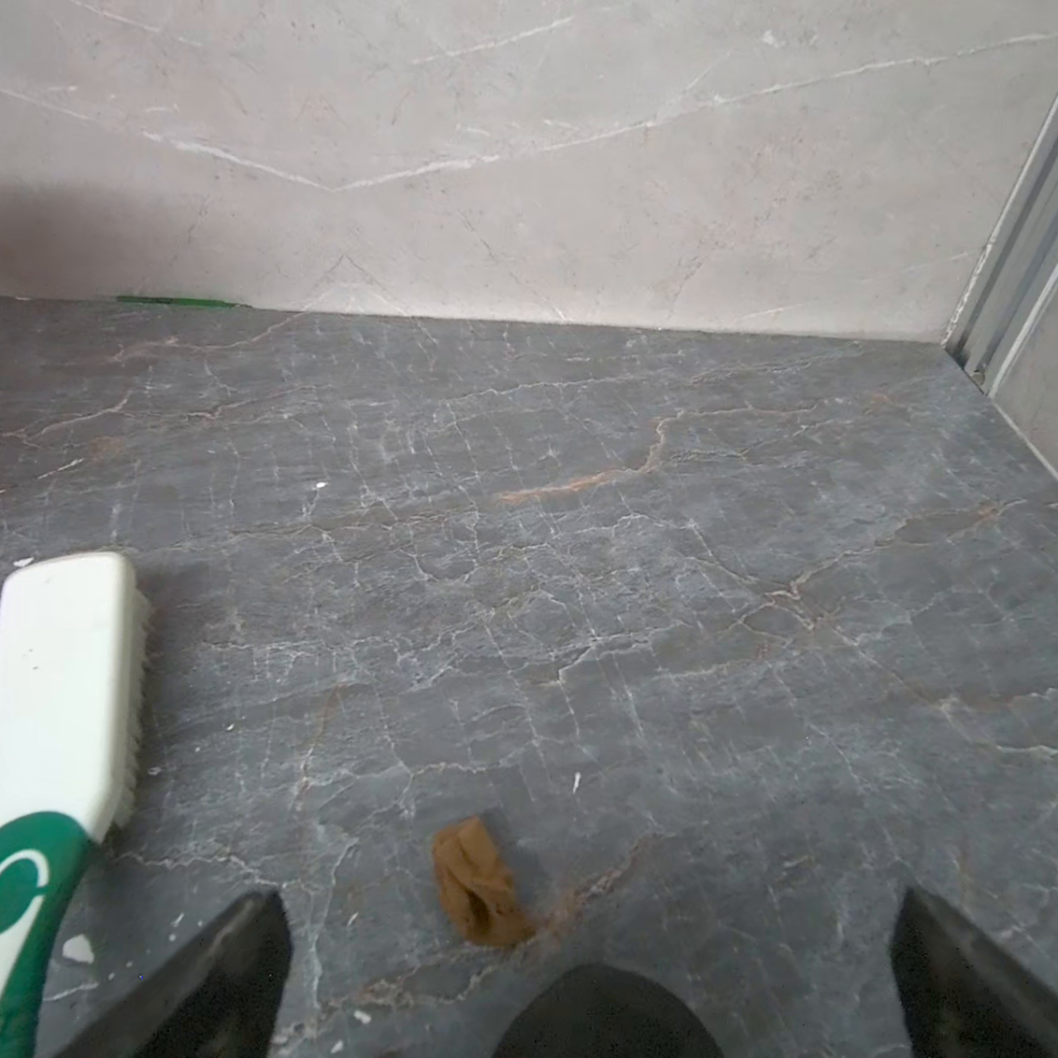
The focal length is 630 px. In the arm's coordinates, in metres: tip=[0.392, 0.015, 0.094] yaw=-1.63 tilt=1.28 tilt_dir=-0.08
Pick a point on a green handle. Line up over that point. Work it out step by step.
Green handle: at (13, 904)
Where the gripper would land: (580, 1018)
Gap right in the picture ≈ -0.132 m
Gap up in the picture ≈ 0.018 m
Picture right, in the arm's axes = (cos(yaw), sin(yaw)) = (cos(-1.63), sin(-1.63)) = (-0.059, -0.998)
Picture up, in the arm's axes = (-sin(yaw), cos(yaw)) = (0.998, -0.059)
Move = gap right × picture right + gap up × picture up = -0.132 × (-0.059, -0.998) + 0.018 × (0.998, -0.059) = (0.026, 0.131) m
Goal = tip + move = (0.392, 0.015) + (0.026, 0.131) = (0.418, 0.146) m
Length of the move = √(0.026² + 0.131²) = 0.134 m
Lined up before moving (within 0.02 m)? 0.134 ≥ 0.02, so no
